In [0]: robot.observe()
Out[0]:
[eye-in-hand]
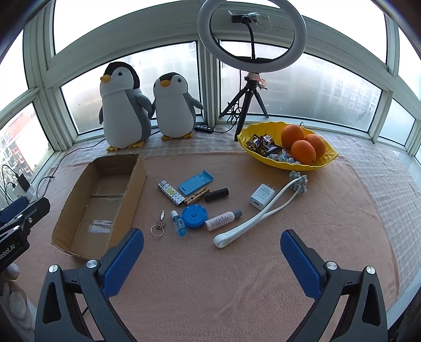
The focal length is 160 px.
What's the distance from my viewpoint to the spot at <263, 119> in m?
Approximately 0.555 m.

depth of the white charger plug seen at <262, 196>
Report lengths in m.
Estimated at 0.313 m.

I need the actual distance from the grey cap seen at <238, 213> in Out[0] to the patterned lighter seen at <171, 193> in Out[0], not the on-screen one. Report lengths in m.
About 0.148 m.

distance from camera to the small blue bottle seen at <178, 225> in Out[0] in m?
0.271 m, roughly.

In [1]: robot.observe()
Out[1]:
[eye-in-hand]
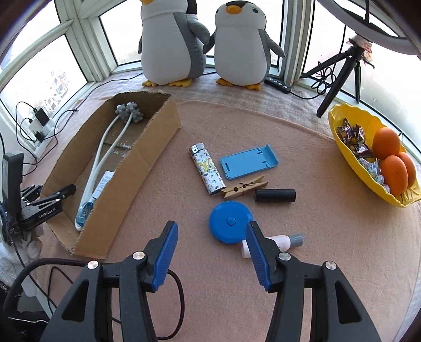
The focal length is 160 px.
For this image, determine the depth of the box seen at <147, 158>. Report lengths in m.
Maybe 0.209 m.

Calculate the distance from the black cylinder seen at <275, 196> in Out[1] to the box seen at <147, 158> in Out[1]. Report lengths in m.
~0.173 m

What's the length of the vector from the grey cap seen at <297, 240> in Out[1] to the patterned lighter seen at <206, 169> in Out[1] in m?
Around 0.142 m, point to point.

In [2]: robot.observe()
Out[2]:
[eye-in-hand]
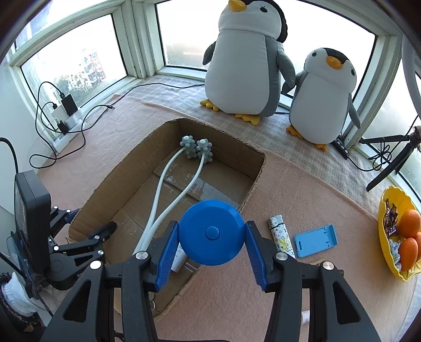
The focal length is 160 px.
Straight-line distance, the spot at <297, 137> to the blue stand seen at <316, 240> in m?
I get 0.221 m.

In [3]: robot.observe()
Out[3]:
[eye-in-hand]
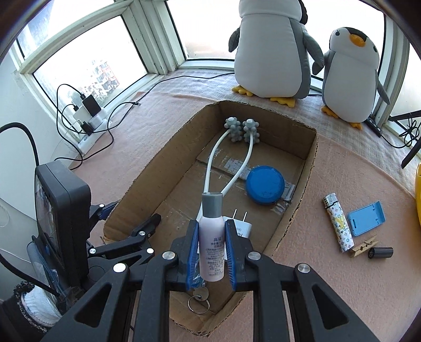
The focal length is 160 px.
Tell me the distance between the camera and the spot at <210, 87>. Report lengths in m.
Maybe 0.383 m.

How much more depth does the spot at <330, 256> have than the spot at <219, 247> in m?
Depth difference is 0.038 m.

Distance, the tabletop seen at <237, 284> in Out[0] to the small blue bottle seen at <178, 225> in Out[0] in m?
I'd say 0.142 m.

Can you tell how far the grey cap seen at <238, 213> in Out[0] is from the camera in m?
That's 0.299 m.

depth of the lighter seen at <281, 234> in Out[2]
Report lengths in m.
Maybe 0.201 m.

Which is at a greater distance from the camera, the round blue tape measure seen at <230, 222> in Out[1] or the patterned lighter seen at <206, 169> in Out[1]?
It's the patterned lighter.

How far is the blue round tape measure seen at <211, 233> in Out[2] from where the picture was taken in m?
The blue round tape measure seen at <211, 233> in Out[2] sits about 0.107 m away.

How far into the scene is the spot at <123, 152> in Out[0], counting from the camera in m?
Approximately 0.480 m.

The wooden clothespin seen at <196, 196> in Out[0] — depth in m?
Around 0.332 m.

